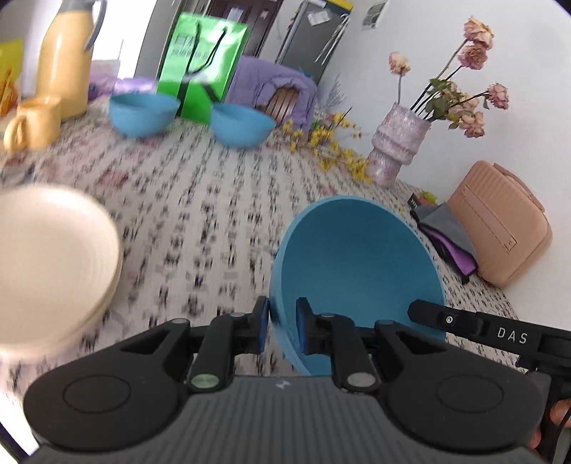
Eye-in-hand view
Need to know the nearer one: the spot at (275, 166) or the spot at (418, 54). spot at (275, 166)
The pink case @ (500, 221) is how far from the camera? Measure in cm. 51.6
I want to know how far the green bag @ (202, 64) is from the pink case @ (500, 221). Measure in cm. 84.2
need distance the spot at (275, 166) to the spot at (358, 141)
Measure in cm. 137.5
